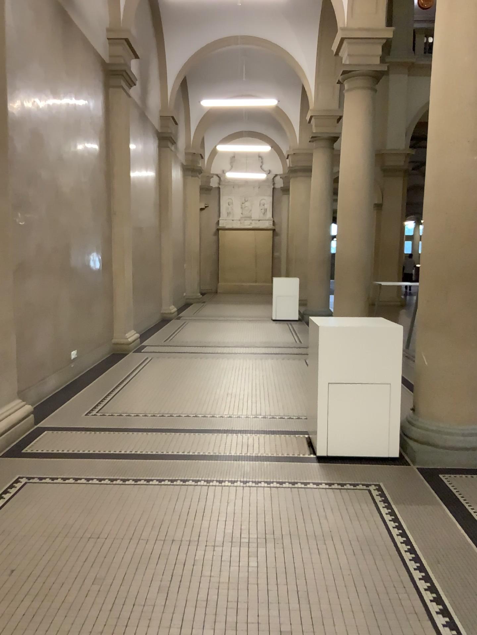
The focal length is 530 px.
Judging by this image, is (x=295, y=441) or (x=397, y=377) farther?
(x=295, y=441)

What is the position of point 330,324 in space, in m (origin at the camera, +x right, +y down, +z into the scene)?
(0.66, 0.07, 3.86)

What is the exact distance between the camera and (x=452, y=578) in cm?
247

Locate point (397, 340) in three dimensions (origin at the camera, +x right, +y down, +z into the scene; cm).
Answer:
(114, 17, 384)

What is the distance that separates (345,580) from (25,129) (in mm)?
4230

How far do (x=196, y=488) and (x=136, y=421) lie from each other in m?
1.47

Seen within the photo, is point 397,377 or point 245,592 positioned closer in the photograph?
point 245,592

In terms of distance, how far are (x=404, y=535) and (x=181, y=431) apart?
215cm

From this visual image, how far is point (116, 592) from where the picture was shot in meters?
2.34

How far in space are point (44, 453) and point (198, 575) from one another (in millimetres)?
1928

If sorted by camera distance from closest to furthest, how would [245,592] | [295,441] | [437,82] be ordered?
[245,592] → [437,82] → [295,441]

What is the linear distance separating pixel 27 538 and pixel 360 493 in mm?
1944

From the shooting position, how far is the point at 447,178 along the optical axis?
3.74 metres

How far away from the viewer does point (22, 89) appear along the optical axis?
4520 mm

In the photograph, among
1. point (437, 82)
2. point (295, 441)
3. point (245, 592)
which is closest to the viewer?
point (245, 592)

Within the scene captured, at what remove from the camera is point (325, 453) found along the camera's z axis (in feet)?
12.9

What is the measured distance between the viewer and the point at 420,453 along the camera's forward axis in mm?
3912

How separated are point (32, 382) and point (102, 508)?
1.99 metres

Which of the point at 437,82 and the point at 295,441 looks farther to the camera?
the point at 295,441

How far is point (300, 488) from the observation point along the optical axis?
3395 millimetres

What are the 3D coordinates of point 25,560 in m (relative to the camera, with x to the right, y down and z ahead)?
(-1.04, 1.19, 2.58)

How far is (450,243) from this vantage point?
378 cm

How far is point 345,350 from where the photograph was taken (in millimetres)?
3838
